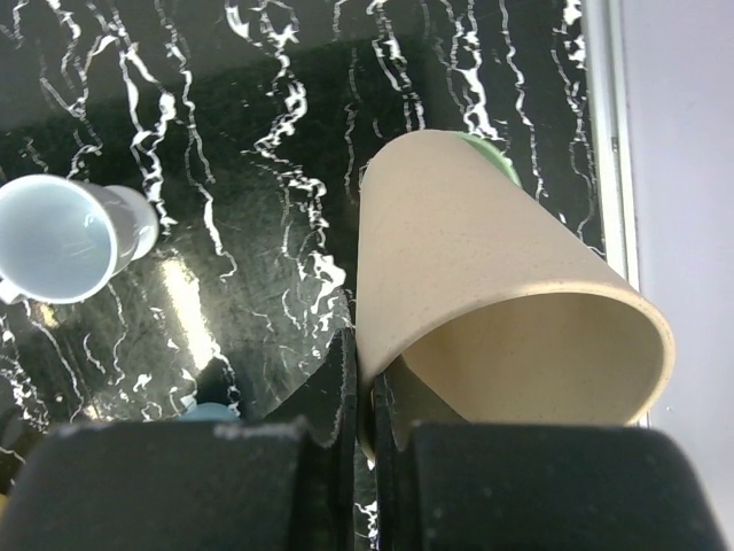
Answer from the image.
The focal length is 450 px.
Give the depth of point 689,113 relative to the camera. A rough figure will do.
about 35 cm
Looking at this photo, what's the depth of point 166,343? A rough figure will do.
about 42 cm
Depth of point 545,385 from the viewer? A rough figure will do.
about 15 cm
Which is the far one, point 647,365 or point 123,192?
point 123,192
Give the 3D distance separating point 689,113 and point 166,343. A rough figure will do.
about 49 cm
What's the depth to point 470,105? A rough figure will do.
about 39 cm
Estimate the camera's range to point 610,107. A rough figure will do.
about 39 cm
